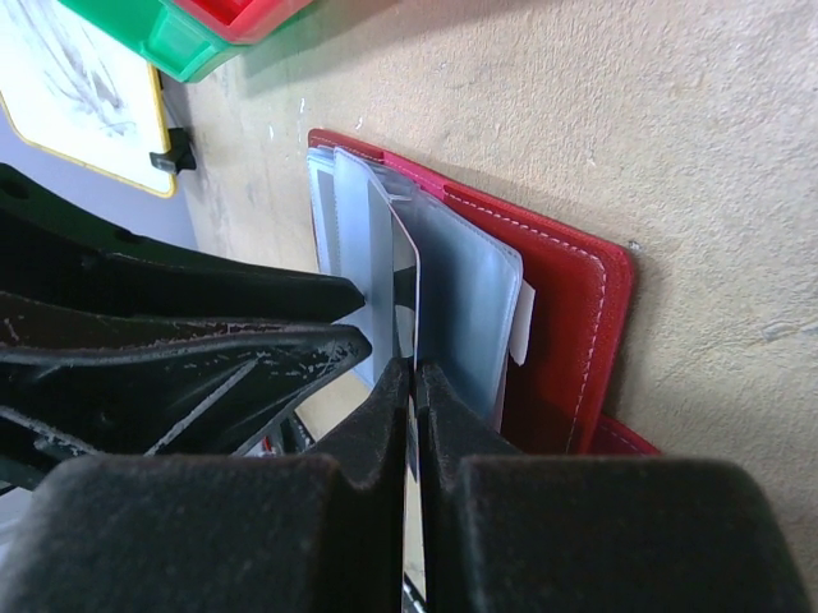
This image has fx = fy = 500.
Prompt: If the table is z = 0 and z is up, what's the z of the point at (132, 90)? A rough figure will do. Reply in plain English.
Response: Its height is 0.04 meters.

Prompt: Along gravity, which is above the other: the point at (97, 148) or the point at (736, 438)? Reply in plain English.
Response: It's the point at (97, 148).

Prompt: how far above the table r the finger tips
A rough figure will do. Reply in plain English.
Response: I'd estimate 0.02 meters.

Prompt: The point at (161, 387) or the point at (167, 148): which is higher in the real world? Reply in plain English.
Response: It's the point at (161, 387).

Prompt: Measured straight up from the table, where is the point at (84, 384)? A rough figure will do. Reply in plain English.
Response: It's 0.10 meters up.

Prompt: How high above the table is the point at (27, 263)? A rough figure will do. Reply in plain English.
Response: It's 0.11 meters up.

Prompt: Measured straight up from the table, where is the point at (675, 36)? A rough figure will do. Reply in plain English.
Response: It's 0.00 meters up.

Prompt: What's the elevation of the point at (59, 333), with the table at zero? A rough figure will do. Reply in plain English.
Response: It's 0.10 meters up.

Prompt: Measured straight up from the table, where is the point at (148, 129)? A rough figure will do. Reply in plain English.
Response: It's 0.04 meters up.

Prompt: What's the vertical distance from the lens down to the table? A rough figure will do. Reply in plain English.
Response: The camera is at 0.08 meters.

